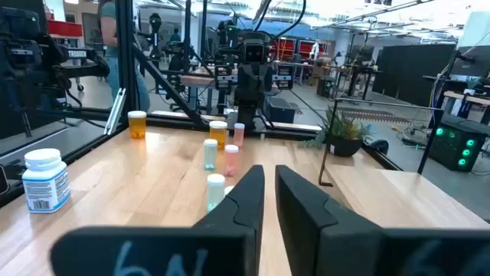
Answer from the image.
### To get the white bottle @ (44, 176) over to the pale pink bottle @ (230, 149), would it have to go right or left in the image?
Right

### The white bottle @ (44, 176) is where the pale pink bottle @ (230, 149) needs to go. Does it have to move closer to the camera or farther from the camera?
Closer

